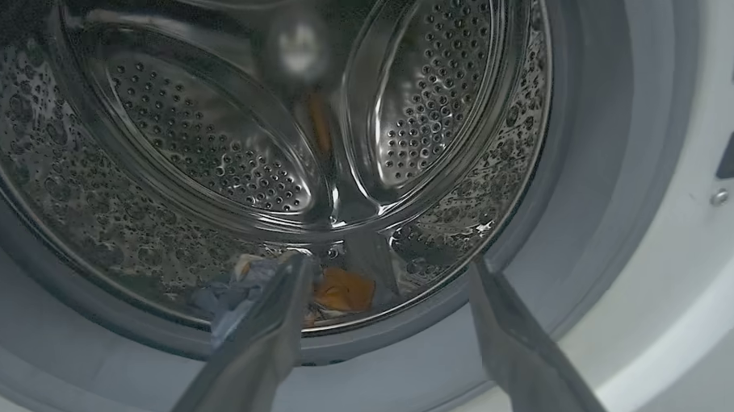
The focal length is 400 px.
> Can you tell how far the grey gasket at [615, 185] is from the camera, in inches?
Approx. 5.3 in
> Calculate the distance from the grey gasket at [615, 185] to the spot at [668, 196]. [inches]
Approx. 1.2 in
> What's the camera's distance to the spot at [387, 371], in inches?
Approx. 9.5 in
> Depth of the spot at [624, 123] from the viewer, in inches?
Approx. 4.9 in
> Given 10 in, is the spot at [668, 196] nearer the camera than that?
Yes
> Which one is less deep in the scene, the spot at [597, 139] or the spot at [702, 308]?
The spot at [597, 139]
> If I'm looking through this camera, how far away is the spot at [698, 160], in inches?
Approx. 5.4 in
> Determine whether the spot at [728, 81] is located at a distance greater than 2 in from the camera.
Yes
